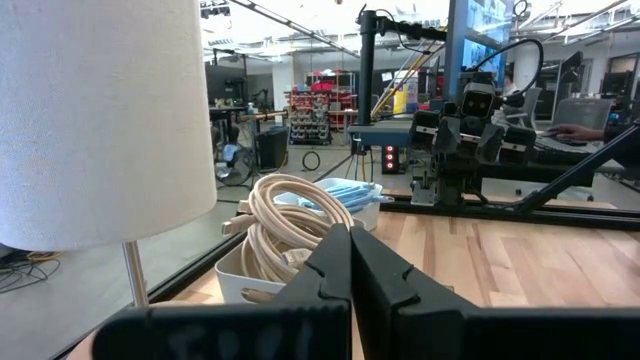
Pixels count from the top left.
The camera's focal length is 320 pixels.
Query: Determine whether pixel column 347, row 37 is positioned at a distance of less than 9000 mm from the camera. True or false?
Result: true
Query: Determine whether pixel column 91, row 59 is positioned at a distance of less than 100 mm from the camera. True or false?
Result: false
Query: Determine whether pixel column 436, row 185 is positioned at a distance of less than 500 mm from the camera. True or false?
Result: false
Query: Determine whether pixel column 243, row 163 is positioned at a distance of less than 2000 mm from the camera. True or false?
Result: false
